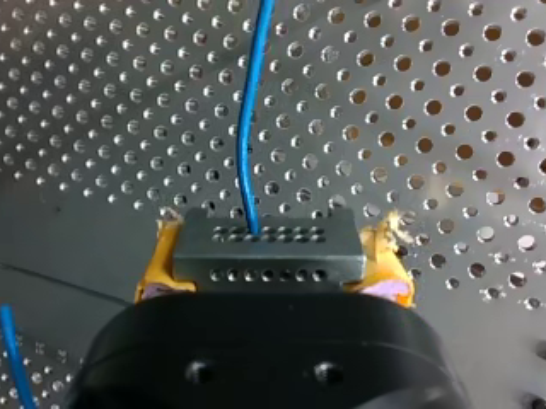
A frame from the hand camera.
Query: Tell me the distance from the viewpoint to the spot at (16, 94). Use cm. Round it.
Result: 36 cm.
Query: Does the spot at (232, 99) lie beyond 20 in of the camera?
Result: No.
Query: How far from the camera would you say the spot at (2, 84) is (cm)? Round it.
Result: 36 cm.
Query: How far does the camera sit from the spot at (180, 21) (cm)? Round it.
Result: 31 cm.
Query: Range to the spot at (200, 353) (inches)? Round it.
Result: 3 in.
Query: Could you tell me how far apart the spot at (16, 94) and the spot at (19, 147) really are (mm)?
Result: 37 mm.
